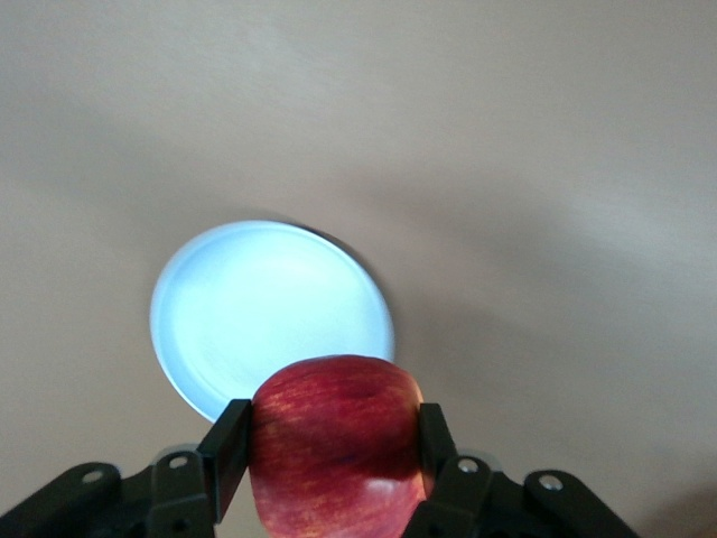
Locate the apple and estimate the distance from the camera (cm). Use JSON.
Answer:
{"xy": [335, 443], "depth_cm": 12.9}

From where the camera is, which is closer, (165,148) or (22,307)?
(165,148)

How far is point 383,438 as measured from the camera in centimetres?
13.3

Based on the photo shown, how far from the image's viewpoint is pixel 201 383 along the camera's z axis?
0.392 m

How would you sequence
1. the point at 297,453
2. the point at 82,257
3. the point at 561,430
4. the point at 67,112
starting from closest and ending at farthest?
1. the point at 297,453
2. the point at 67,112
3. the point at 82,257
4. the point at 561,430

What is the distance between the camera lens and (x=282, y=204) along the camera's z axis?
13.94 inches

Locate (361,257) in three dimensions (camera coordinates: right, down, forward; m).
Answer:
(0.000, -0.014, 0.363)

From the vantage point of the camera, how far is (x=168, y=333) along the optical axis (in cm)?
37.5

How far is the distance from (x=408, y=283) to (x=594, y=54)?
0.220 m

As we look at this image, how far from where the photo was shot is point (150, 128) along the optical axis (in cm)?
34.3

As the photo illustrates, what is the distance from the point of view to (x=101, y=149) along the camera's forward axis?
0.349 m

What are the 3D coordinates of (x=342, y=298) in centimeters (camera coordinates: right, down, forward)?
(-1.6, 2.0, 36.5)

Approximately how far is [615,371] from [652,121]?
211mm

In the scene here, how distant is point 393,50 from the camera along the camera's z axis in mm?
320

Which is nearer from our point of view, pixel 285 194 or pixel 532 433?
pixel 285 194

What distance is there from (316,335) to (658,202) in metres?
0.299

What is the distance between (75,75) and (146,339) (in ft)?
0.734

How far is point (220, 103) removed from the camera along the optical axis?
1.100 ft
